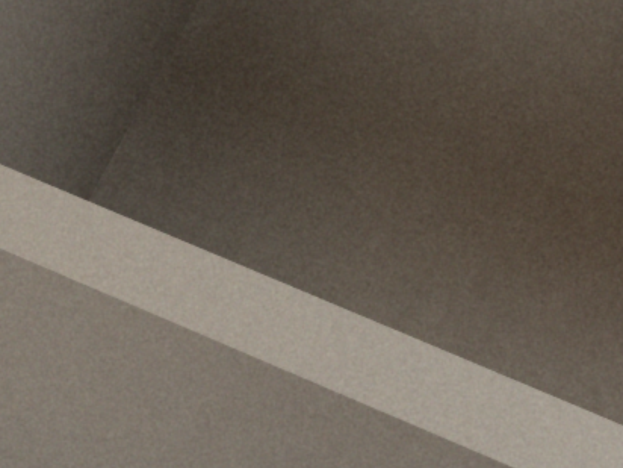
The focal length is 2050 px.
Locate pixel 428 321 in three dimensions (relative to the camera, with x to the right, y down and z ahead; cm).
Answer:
(2.6, 2.0, 46.2)

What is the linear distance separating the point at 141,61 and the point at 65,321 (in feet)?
0.562

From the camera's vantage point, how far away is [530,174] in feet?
1.559

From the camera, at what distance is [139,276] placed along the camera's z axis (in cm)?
28.8

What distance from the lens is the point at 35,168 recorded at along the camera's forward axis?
0.434 meters

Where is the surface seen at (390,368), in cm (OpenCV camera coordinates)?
(1.1, 1.8, 28.2)

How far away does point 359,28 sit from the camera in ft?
1.613

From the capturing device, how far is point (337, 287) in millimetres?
466

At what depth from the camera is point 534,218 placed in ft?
1.545

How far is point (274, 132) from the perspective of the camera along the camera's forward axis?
48.2cm

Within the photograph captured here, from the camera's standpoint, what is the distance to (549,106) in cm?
48.2

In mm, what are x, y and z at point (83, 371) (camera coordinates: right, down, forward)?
(-36, 22, 331)

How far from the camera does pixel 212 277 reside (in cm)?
28.8
